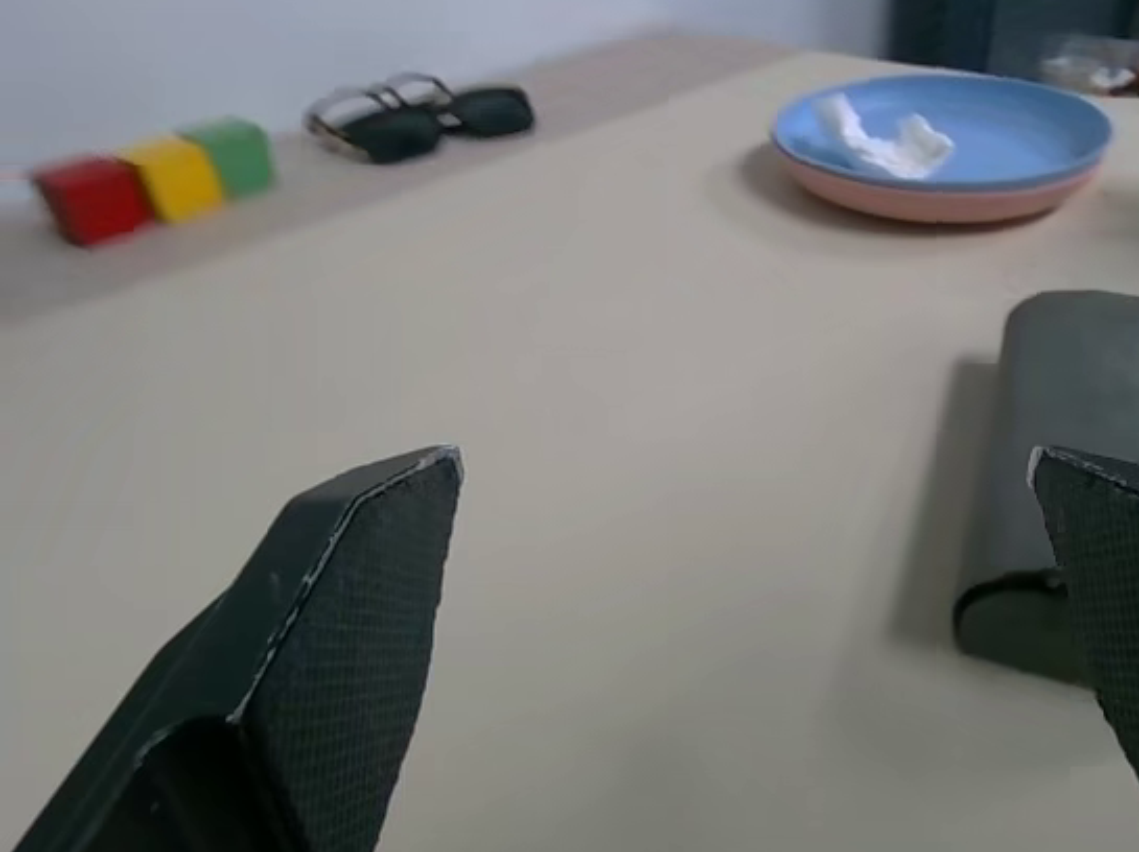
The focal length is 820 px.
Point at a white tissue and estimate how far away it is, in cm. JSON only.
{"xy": [922, 149], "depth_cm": 47.4}
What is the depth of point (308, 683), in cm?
6.3
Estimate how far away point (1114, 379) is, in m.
0.26
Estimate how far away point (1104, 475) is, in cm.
8.8
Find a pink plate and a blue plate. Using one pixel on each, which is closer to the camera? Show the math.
Pink plate: pixel (889, 201), depth ≈ 42.1 cm
Blue plate: pixel (1025, 136), depth ≈ 51.3 cm
Comparison: 42.1 < 51.3
Closer to the camera: pink plate
